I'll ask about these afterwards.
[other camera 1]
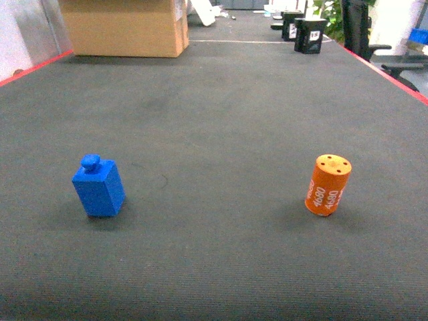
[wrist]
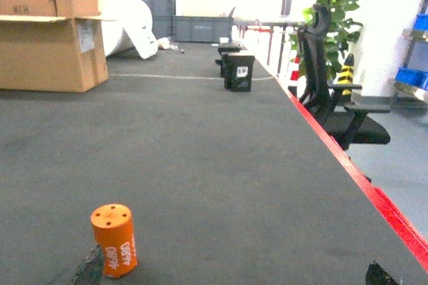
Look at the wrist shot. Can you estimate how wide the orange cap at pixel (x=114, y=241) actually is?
Maybe 1.6 inches.
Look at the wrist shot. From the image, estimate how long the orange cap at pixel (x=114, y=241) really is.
Probably 3.4 inches.
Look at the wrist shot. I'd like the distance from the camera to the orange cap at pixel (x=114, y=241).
Somewhere near 13.9 inches.
